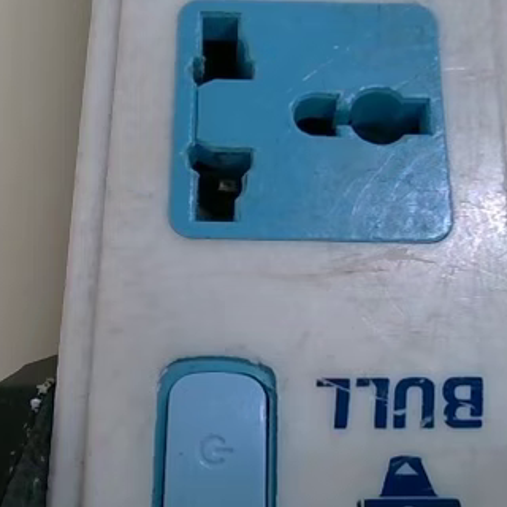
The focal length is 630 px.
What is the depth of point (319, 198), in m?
0.077
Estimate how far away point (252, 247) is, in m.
0.076
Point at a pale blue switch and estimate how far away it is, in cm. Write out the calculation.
Position in the image: (216, 420)
Endpoints: (166, 456), (267, 457)
Size in pixels = √((267 - 166)² + (457 - 456)²) = 101 px
Real size ≈ 1.1 cm
Depth = focal length × real size / size in pixels = 630 × 1.1 / 101 = 6.9 cm
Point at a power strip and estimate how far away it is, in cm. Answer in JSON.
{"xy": [308, 439], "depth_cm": 7.1}
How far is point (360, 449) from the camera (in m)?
0.070
